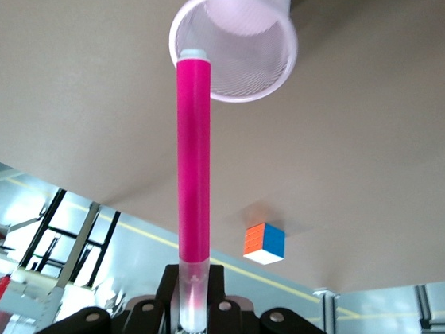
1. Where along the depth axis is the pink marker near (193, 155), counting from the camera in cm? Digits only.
12.8
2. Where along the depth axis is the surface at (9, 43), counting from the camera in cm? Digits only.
34.8
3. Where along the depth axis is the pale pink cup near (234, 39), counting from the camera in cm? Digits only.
28.3
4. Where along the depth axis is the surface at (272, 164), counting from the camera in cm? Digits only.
46.9
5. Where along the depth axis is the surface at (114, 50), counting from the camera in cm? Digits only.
33.7
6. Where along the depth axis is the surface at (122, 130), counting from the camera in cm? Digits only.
45.3
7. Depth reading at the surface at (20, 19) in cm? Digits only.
32.0
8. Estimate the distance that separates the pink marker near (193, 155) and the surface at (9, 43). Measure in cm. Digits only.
35.1
